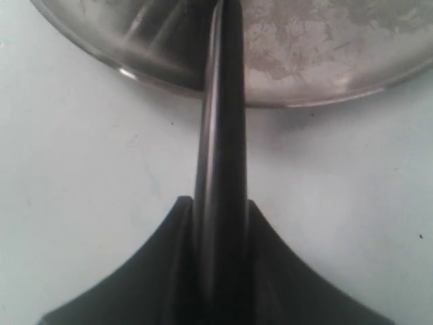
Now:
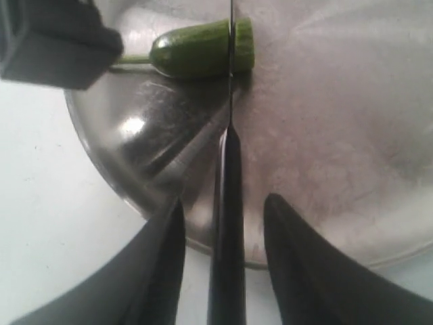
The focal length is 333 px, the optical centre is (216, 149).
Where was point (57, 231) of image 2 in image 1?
[18, 112]
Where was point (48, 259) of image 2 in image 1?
[11, 140]
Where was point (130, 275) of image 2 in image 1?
on the gripper
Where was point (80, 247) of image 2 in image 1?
[47, 124]
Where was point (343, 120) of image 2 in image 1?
out of view
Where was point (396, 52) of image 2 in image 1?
out of view
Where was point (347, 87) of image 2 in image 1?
out of view
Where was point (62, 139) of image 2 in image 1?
[14, 27]
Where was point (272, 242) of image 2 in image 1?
on the gripper
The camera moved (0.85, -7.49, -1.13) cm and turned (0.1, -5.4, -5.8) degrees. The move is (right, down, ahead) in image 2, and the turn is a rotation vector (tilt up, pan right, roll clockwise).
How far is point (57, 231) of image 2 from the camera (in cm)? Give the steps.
In image 1: (18, 112)
Lens distortion: small
With the camera's turn undone = (18, 112) rotated by (-0.1, 5.4, 5.8) degrees = (63, 97)
Shift in y = 97 − 231 = -134 px
Pixels from centre = 97 − 149 = -52 px
Depth = (focal length × move down − pixels from centre × move ahead) ÷ shift = (333 × (-7.49) − (-52) × (-1.13)) ÷ (-134) = (-2494.17 − 58.76) ÷ (-134) = -2552.93 ÷ (-134) = 19.1 cm
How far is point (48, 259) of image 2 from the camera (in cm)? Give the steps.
In image 1: (11, 140)
Lens distortion: small
With the camera's turn undone = (11, 140) rotated by (-0.1, 5.4, 5.8) degrees = (54, 123)
Shift in y = 123 − 259 = -136 px
Pixels from centre = 123 − 149 = -26 px
Depth = (focal length × move down − pixels from centre × move ahead) ÷ shift = (333 × (-7.49) − (-26) × (-1.13)) ÷ (-136) = (-2494.17 − 29.38) ÷ (-136) = -2523.55 ÷ (-136) = 18.6 cm
